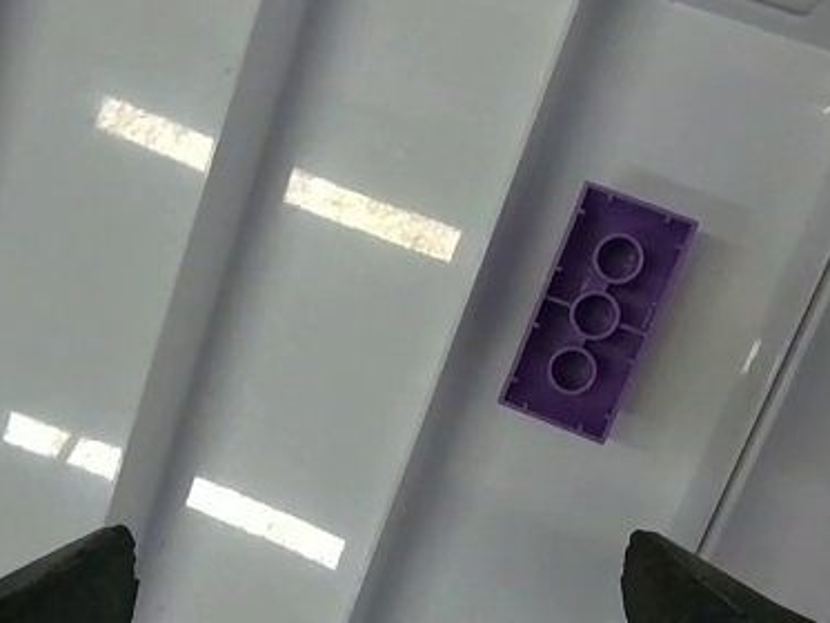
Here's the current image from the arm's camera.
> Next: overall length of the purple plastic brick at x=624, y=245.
6 centimetres
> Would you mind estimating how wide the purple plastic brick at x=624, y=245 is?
3 centimetres
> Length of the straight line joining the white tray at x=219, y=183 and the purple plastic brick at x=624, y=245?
12 centimetres
